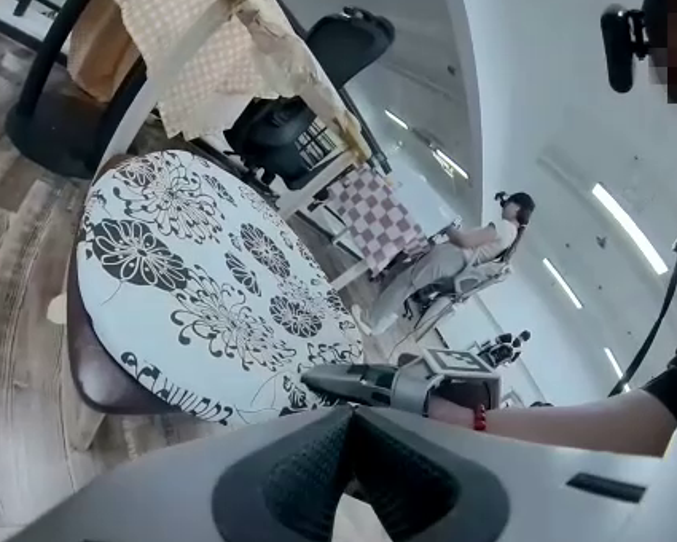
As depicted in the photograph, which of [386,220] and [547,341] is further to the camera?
[547,341]

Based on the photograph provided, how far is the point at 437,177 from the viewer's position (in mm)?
4928

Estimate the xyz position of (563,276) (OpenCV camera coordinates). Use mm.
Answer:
(4428, 42, 3689)

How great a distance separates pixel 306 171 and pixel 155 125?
1011 millimetres

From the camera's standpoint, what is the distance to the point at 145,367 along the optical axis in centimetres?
14.0

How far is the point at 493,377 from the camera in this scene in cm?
18.6

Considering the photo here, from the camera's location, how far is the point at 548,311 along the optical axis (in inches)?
162.67

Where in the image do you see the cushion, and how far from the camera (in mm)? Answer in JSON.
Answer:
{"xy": [204, 274], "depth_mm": 243}

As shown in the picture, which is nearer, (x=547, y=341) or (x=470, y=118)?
(x=470, y=118)

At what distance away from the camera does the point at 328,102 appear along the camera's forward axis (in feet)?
1.311

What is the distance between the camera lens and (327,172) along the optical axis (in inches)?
19.91

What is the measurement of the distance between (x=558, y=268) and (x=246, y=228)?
19.607 ft

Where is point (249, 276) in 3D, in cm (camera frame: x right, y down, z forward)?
(-11.9, 0.7, 31.3)

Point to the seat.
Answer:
(99,388)

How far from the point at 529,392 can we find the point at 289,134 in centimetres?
607.2

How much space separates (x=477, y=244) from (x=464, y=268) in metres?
0.183

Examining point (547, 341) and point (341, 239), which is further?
point (547, 341)

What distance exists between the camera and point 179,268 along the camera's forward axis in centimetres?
21.4

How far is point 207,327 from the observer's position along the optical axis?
0.202 metres
